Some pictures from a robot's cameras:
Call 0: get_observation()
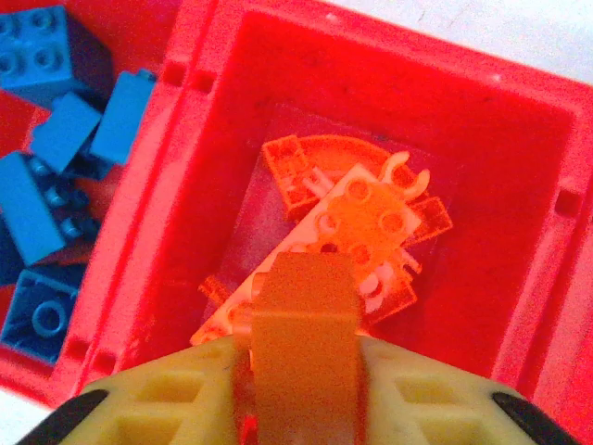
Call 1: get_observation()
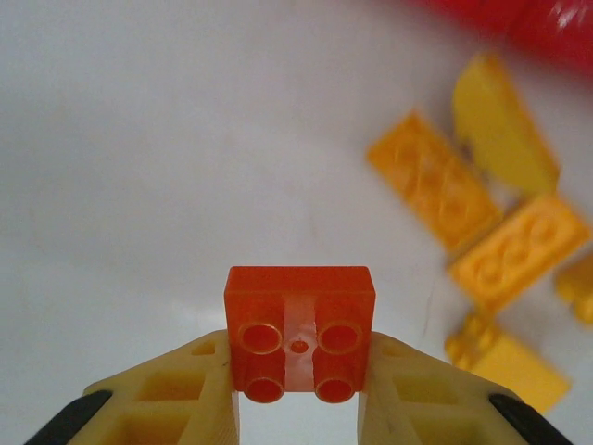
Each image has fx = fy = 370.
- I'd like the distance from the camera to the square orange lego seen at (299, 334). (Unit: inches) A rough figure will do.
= 3
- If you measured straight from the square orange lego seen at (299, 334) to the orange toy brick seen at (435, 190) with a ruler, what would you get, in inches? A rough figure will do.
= 5
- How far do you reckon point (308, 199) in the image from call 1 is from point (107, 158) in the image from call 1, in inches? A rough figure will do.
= 5
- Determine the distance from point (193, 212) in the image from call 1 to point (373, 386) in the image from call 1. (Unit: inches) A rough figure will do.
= 7
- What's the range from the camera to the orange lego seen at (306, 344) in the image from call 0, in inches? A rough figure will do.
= 3
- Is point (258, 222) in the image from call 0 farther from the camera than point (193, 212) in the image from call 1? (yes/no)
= no
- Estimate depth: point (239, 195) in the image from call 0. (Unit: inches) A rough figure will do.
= 7
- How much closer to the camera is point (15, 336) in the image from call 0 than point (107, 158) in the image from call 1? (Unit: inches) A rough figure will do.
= 3
